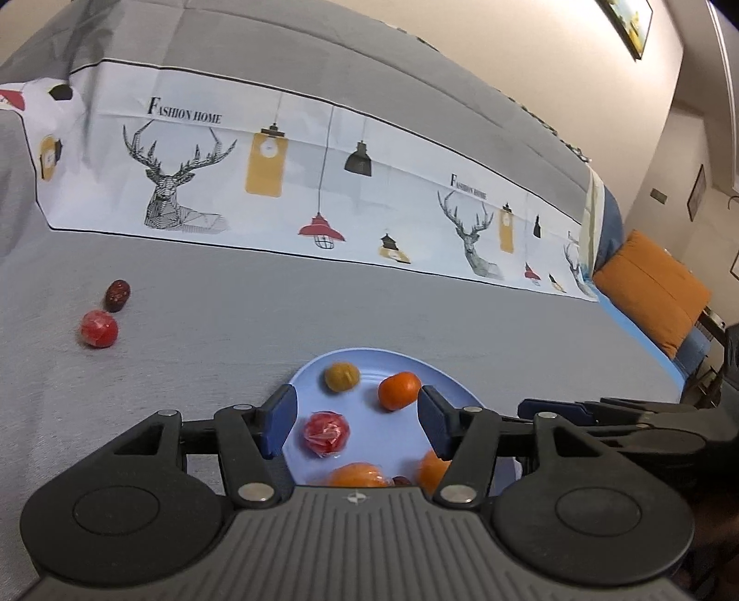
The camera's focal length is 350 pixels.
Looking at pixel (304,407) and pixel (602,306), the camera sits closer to pixel (304,407).
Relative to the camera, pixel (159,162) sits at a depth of 0.43 meters.
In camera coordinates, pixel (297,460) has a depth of 0.22 meters.
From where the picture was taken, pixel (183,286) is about 0.33 meters away.
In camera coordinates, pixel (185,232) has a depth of 0.41 meters.
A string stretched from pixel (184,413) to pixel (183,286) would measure 0.16 meters.
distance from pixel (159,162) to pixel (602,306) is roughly 1.42 meters
